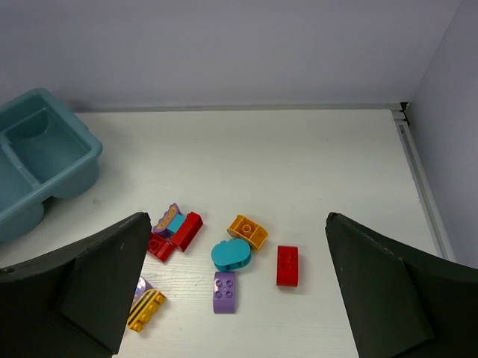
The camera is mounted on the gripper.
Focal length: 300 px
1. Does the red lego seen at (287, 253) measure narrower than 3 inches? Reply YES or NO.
YES.
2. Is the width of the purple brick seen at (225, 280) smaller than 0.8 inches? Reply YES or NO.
NO.
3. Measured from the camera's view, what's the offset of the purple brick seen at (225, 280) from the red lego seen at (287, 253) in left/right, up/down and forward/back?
3.8 inches left, 1.6 inches down, 0.1 inches forward.
